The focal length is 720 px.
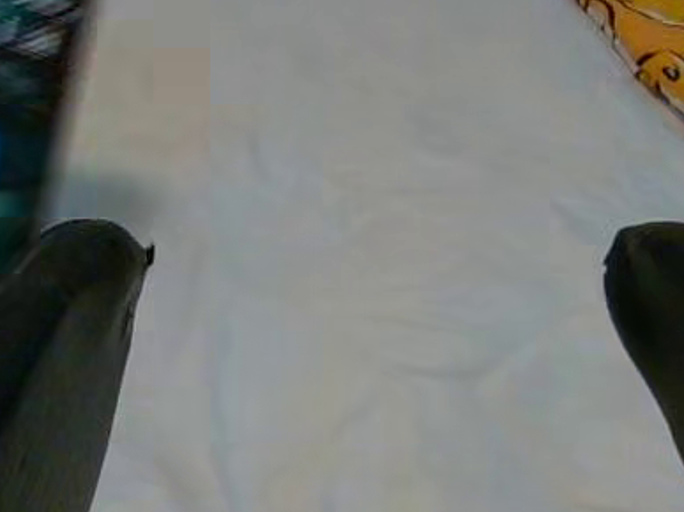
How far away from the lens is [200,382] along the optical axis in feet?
0.96

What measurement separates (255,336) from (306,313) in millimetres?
28

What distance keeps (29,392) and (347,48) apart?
21.31 inches

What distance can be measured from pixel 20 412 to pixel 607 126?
0.54 metres

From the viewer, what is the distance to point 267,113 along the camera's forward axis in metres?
0.47

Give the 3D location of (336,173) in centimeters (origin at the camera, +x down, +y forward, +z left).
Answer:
(-4.9, 43.0, 0.3)

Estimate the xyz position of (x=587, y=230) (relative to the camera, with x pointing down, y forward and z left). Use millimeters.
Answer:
(-16, 429, -145)

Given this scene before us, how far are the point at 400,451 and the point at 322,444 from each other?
0.098 feet

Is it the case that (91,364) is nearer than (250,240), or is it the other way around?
(91,364)

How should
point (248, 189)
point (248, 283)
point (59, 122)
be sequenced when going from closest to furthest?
point (59, 122) < point (248, 283) < point (248, 189)

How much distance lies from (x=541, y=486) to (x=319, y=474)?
0.279ft

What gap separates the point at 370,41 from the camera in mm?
591

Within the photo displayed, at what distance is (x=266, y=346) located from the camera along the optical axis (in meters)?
0.31

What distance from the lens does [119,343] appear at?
0.09 metres

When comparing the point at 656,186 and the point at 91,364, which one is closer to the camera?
the point at 91,364

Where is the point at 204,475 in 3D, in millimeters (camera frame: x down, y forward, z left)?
(78, 263, 49)

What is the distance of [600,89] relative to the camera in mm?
595

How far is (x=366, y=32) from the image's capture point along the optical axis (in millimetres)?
607

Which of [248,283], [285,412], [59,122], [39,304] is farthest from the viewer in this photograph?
[248,283]

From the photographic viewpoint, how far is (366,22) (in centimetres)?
62.5

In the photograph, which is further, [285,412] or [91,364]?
[285,412]

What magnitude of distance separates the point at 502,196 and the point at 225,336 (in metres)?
0.21

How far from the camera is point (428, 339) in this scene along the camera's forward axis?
1.095 feet
